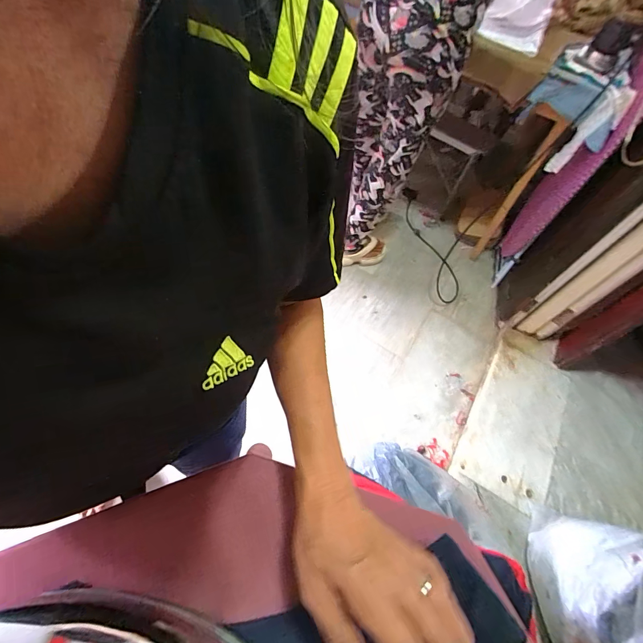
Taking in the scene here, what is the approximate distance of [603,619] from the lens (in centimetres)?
77.5

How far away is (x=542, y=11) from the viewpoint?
4.358 ft

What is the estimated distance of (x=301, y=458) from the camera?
304 mm

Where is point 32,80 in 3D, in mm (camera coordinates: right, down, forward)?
(-86, -72, 106)

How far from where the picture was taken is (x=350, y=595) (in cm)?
24.7

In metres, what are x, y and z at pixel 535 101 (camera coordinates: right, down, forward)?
(0.678, -0.696, 1.126)

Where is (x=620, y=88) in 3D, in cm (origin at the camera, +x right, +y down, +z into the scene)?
(89.3, -69.6, 106.3)

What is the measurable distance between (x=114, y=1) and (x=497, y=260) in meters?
1.789

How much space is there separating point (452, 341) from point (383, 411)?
1.430ft

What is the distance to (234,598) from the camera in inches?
11.74

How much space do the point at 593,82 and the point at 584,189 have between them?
1.018 ft

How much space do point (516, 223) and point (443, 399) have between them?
0.795 m

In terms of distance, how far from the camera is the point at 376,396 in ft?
4.453

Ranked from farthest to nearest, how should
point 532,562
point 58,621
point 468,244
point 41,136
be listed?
1. point 468,244
2. point 532,562
3. point 58,621
4. point 41,136

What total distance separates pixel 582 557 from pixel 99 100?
128.9cm

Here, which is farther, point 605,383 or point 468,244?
point 468,244

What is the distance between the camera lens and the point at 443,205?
5.911 ft

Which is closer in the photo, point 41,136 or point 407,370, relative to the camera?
point 41,136

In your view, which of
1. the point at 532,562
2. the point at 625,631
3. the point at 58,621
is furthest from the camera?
the point at 532,562

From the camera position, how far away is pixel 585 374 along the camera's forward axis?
140.3 centimetres

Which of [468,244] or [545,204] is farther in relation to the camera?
[468,244]

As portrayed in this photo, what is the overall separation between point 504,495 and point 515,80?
1369 millimetres

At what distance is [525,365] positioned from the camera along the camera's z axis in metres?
1.420
